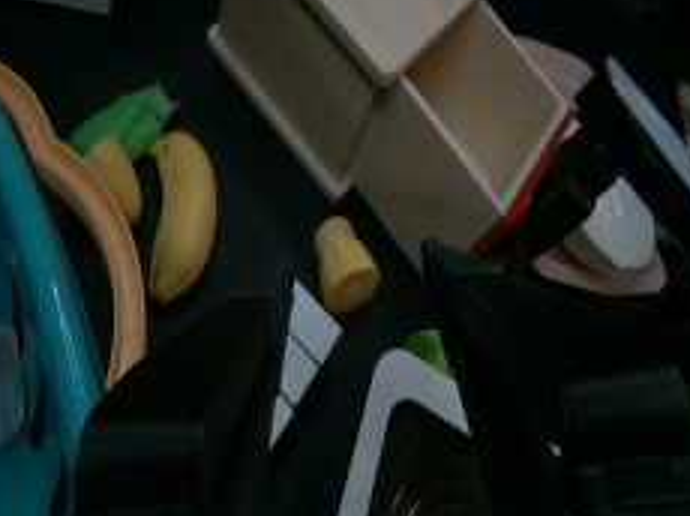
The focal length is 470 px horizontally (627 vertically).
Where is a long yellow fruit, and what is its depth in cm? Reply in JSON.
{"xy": [181, 250], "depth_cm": 26.9}
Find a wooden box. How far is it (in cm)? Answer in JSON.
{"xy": [355, 16], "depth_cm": 27.1}
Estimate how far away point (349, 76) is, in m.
0.286
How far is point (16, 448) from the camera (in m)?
0.231
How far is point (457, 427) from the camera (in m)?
0.270
